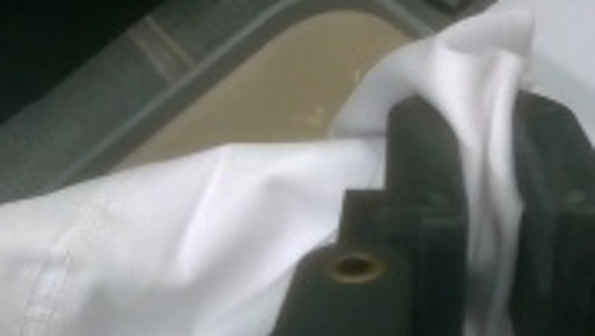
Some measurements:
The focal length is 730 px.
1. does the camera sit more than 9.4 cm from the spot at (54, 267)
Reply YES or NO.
YES
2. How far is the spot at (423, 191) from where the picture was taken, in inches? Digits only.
3.2
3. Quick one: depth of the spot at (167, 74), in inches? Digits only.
55.1
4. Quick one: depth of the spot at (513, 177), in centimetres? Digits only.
9.4
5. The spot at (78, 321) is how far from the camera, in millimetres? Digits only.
130
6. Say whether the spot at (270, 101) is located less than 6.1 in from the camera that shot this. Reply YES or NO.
NO
